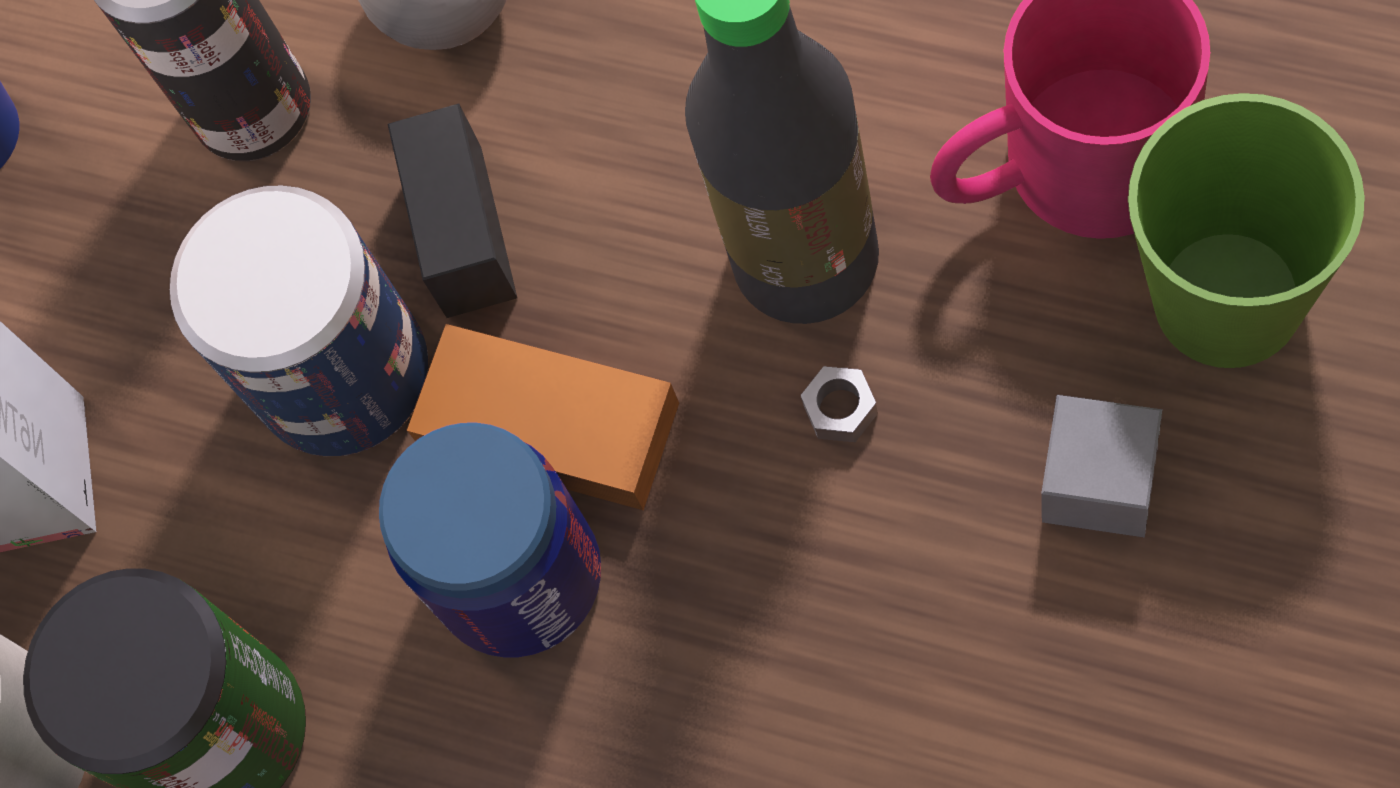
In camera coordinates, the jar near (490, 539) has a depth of 89.7 centimetres.
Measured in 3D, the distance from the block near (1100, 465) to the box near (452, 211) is 27.4 centimetres.
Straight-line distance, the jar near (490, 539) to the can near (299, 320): 10.9 centimetres.
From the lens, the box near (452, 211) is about 100.3 centimetres away.
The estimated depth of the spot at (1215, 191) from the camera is 96.9 centimetres.
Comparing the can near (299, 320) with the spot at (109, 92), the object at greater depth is the spot at (109, 92).
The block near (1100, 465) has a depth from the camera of 93.8 centimetres.
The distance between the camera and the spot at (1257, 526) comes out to 96.3 centimetres.
